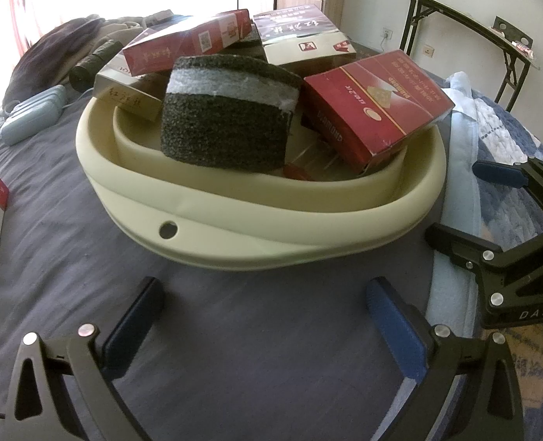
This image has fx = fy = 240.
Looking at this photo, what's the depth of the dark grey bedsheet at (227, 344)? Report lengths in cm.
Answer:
10.8 centimetres, roughly.
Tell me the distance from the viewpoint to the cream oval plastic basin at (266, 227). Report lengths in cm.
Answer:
It's about 7.3 centimetres away.
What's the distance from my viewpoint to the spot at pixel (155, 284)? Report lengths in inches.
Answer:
Somewhere near 4.1 inches.
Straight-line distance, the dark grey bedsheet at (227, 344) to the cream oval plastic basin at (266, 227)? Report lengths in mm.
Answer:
Around 72 millimetres.
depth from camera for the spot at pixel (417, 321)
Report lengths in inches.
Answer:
Around 2.9 inches.
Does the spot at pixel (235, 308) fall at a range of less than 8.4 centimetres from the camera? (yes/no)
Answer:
No
